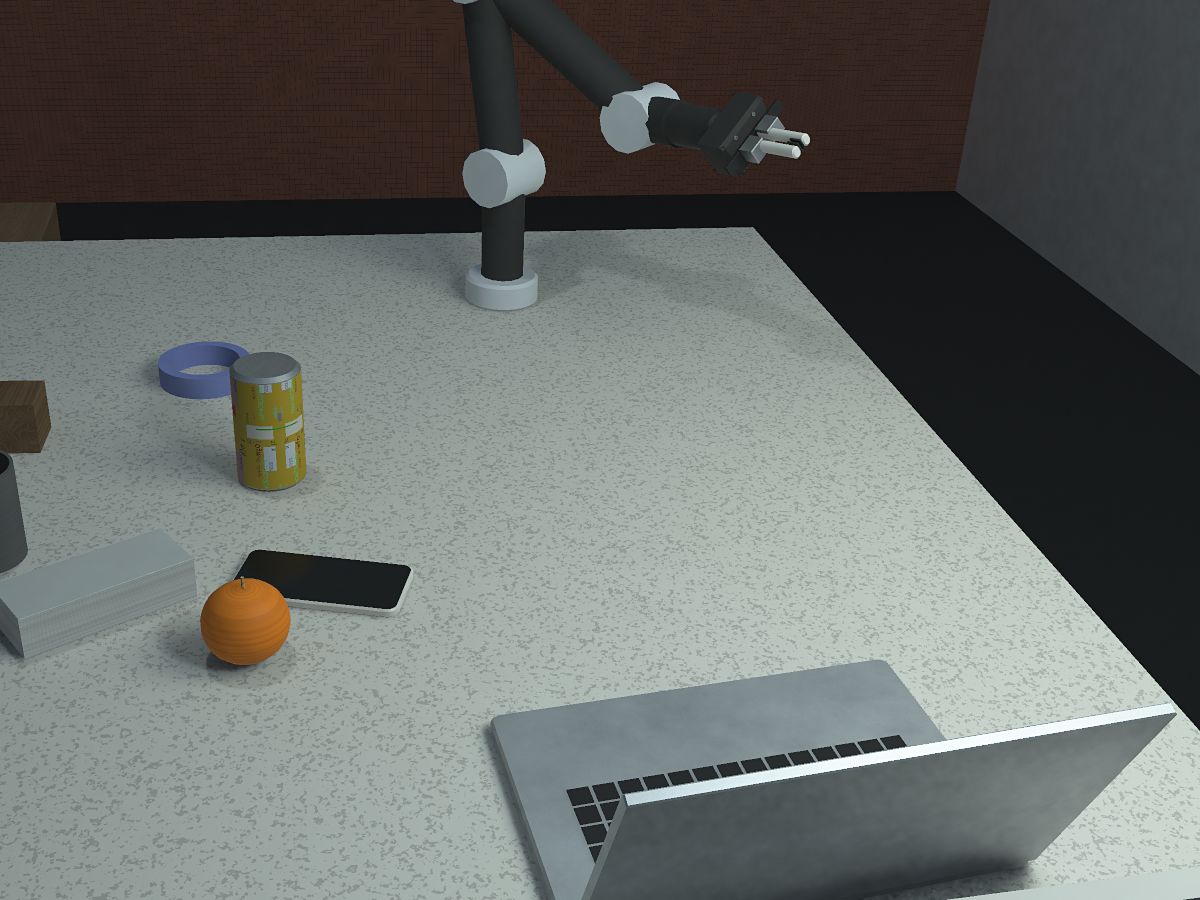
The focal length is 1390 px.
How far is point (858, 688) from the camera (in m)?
1.107
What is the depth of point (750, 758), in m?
1.026
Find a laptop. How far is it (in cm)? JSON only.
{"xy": [800, 808], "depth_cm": 77.0}
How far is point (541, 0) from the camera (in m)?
1.619
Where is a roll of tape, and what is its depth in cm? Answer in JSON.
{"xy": [198, 358], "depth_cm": 157.4}
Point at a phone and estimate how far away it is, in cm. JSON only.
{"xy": [331, 582], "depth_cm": 120.2}
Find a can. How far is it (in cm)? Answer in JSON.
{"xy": [268, 421], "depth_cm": 130.4}
